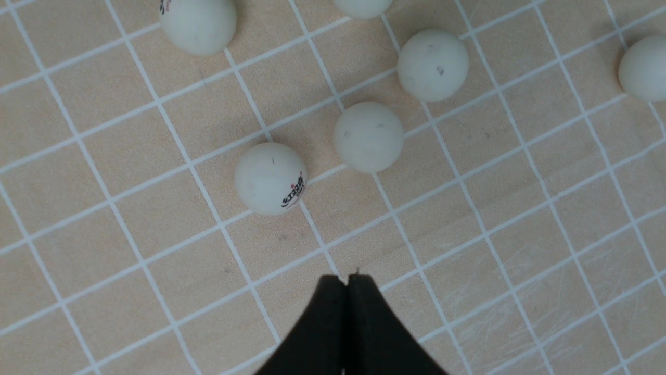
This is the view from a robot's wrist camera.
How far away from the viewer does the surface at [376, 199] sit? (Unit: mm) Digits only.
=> 288
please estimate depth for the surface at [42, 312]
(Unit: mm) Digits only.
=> 259
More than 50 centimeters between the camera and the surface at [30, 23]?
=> No
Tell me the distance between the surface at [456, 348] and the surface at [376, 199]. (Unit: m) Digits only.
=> 0.105
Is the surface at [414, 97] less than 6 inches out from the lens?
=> No
